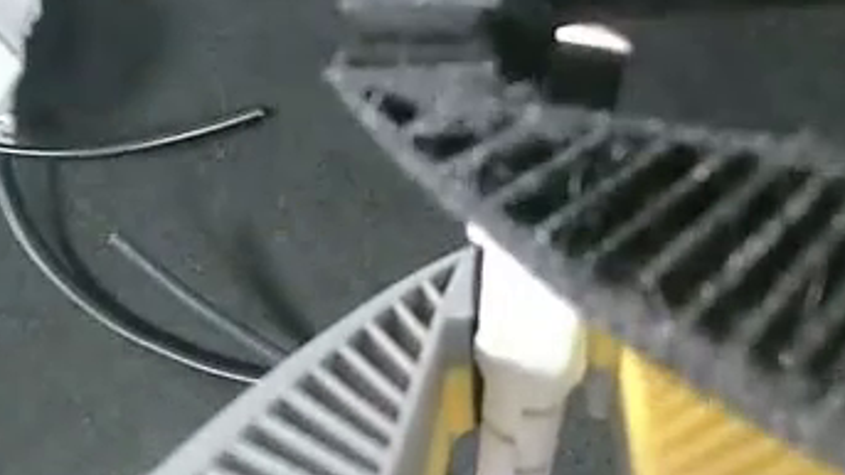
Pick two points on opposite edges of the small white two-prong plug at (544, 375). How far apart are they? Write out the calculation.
Physical size: about 1.1 cm
Edge pixels: (480, 376), (581, 375)
Size in pixels = sqrt((581 - 480)^2 + (376 - 375)^2) = 101 px
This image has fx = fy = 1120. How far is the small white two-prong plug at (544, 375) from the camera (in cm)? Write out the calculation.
Distance from the camera = focal length * physical size / size in pixels = 1120 * 1.1 / 101 = 12.2 cm
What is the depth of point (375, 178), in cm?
29.6
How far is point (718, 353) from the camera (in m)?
0.084
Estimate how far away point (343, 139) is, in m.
0.302
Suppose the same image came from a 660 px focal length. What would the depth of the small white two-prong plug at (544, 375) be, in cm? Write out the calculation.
Distance from the camera = focal length * physical size / size in pixels = 660 * 1.1 / 101 = 7.2 cm
